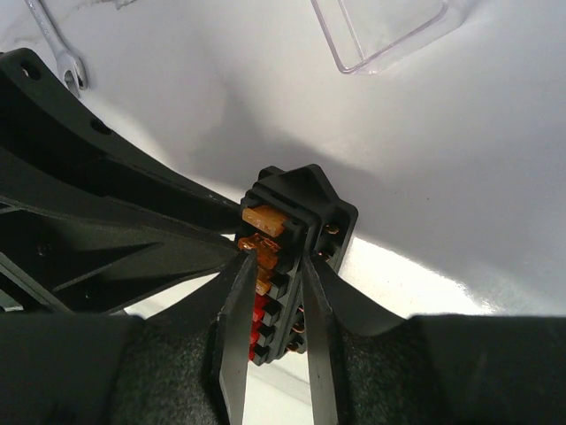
Depth to the surface at 42,73, please.
(A) 14.4 cm
(B) 7.0 cm
Answer: A
Which one's nearer, the surface at 145,289 or the surface at 489,194?
(A) the surface at 489,194
(B) the surface at 145,289
Answer: A
In terms of depth, which comes first from the camera: the surface at 269,309 or the surface at 535,266?
(A) the surface at 535,266
(B) the surface at 269,309
Answer: A
Say how far the surface at 489,194 is from the surface at 145,289.
(A) 8.9 cm
(B) 14.1 cm
(C) 22.4 cm
(D) 5.6 cm
Answer: B
How far away from the viewer does the surface at 469,234 sit?
(A) 4.1 cm
(B) 23.2 cm
(C) 7.3 cm
(D) 13.0 cm
Answer: D
Where along the depth axis is the surface at 375,86, counting from the camera?
(A) 30.9 cm
(B) 13.4 cm
(C) 20.4 cm
(D) 46.9 cm
Answer: B
Distance of the surface at 469,234 relative to the surface at 535,266?
(A) 8.1 cm
(B) 2.3 cm
(C) 4.3 cm
Answer: B
